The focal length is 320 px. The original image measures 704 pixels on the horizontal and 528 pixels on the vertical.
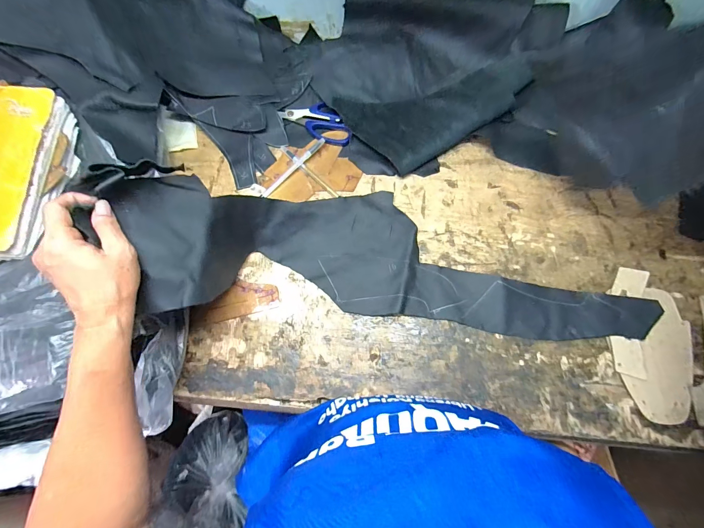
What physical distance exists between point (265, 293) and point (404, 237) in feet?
0.70

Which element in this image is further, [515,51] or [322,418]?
[515,51]

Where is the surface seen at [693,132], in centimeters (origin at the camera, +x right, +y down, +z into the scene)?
(30.6, -11.8, 29.1)

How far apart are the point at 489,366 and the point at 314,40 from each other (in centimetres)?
63.3

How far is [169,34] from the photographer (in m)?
0.51

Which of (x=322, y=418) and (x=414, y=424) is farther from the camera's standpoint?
(x=322, y=418)

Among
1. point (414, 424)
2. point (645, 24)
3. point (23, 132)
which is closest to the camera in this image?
point (414, 424)

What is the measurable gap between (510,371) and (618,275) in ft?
0.68

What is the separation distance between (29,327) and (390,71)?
591 mm

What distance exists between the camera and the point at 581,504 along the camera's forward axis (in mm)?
199

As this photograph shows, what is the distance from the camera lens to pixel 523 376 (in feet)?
1.36

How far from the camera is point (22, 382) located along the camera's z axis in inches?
12.61

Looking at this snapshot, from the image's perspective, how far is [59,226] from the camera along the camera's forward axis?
0.27m

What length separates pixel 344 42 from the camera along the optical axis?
1.748ft

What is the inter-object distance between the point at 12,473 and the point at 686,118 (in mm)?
776

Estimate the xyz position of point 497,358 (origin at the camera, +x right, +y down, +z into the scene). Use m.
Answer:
(0.189, 0.123, 0.421)

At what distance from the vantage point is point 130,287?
11.45 inches

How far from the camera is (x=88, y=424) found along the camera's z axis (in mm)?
262

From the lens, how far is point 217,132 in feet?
1.74

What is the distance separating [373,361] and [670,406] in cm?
36.1

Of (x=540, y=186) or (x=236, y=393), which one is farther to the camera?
(x=540, y=186)

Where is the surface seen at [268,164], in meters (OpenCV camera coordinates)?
(-0.134, -0.161, 0.525)

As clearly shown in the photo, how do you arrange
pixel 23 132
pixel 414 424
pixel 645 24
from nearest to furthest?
pixel 414 424 → pixel 23 132 → pixel 645 24
